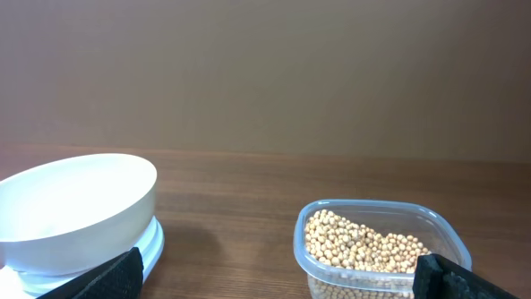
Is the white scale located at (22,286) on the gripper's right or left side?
left
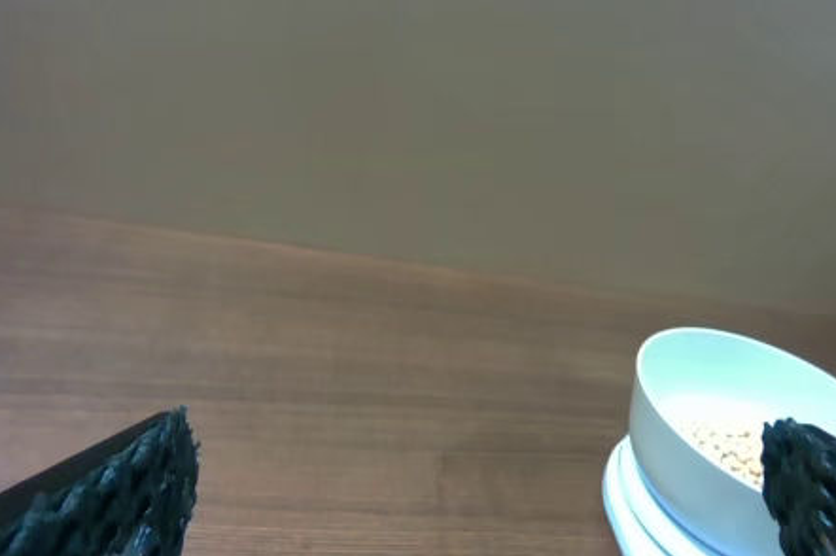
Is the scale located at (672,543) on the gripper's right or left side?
right
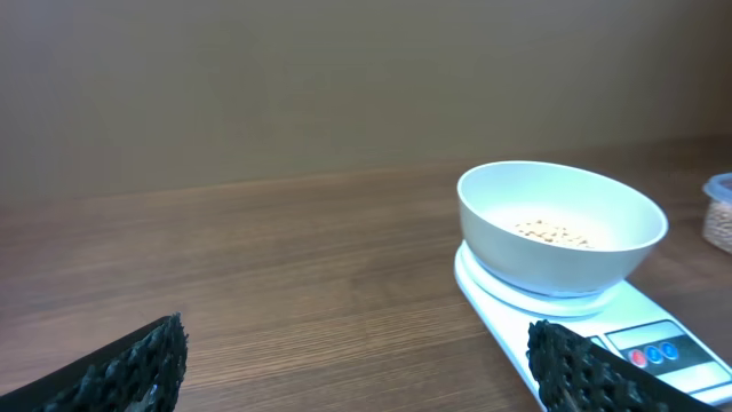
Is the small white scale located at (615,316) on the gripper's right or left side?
right
